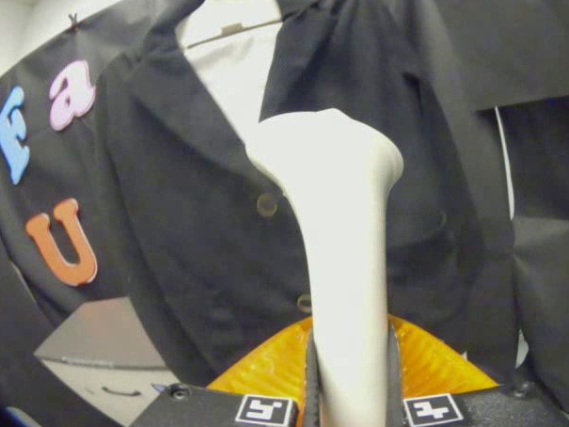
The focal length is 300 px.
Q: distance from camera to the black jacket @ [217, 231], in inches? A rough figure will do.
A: Approximately 12in.
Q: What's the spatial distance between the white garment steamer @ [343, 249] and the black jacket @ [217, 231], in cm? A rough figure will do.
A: Estimated: 22cm.
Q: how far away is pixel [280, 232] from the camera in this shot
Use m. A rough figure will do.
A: About 0.31m.
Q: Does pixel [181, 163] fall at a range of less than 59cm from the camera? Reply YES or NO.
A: YES
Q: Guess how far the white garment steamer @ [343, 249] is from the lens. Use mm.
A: Close to 119mm.
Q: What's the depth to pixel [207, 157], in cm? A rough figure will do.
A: Pixel [207, 157] sits about 30cm away.
